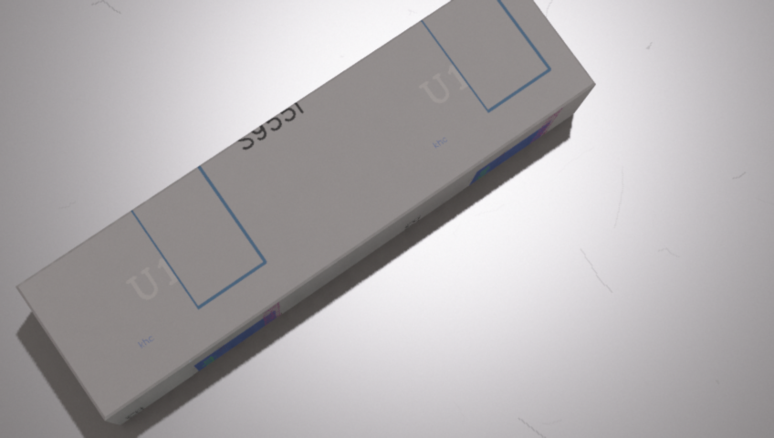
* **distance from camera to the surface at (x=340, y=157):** 42.0cm
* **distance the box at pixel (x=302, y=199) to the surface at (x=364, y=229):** 2.1cm
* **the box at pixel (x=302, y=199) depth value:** 41.6cm
